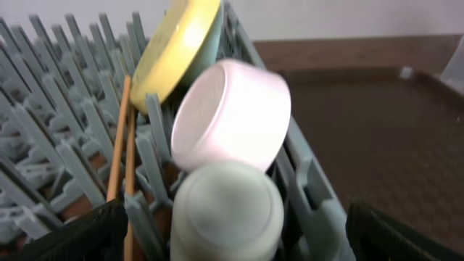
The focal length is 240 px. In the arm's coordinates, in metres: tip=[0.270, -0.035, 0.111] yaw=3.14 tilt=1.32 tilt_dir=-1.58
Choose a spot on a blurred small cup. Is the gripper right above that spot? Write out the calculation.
Blurred small cup: pixel (225, 210)
Going straight down, the gripper lands at: (230, 237)
Error right in the image ~ -0.003 m
Error up in the image ~ 0.013 m
Image right, in the arm's axes = (cos(yaw), sin(yaw)) = (cos(3.14), sin(3.14)) = (-1.000, 0.002)
Image up, in the arm's axes = (-sin(yaw), cos(yaw)) = (-0.002, -1.000)
Move = error right * image right + error up * image up = -0.003 * (-1.000, 0.002) + 0.013 * (-0.002, -1.000) = (0.003, -0.013) m
New position = tip + move = (0.270, -0.035) + (0.003, -0.013) = (0.273, -0.048) m
Length of the move = sqrt(0.003**2 + (-0.013)**2) = 0.013 m
Lined up (within 0.02 m)? 0.013 < 0.02, so yes
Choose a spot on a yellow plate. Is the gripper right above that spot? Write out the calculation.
Yellow plate: pixel (175, 50)
Going straight down, the gripper lands at: (230, 237)
Error right in the image ~ -0.052 m
Error up in the image ~ 0.156 m
Image right, in the arm's axes = (cos(yaw), sin(yaw)) = (cos(3.14), sin(3.14)) = (-1.000, 0.002)
Image up, in the arm's axes = (-sin(yaw), cos(yaw)) = (-0.002, -1.000)
Move = error right * image right + error up * image up = -0.052 * (-1.000, 0.002) + 0.156 * (-0.002, -1.000) = (0.052, -0.156) m
New position = tip + move = (0.270, -0.035) + (0.052, -0.156) = (0.322, -0.191) m
Length of the move = sqrt(0.052**2 + (-0.156)**2) = 0.164 m
Lined up (within 0.02 m)? 0.164 >= 0.02, so no
